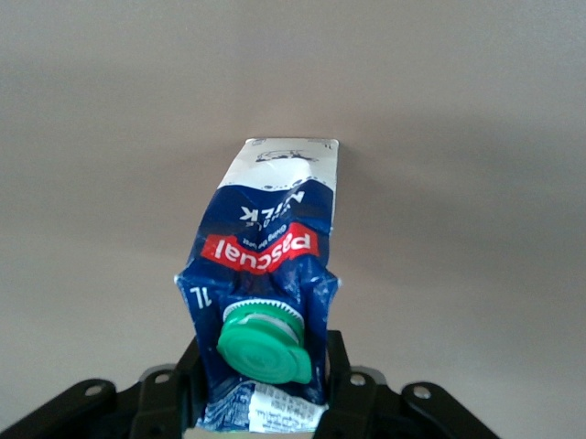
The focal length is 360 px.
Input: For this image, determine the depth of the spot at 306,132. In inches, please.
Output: The spot at 306,132 sits about 11.1 in away.
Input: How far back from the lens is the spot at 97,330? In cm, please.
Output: Approximately 40.4 cm.
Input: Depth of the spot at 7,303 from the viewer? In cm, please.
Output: I'd estimate 39.3 cm.
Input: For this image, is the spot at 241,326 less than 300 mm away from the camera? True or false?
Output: true
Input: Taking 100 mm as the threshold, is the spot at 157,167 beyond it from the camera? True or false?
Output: true
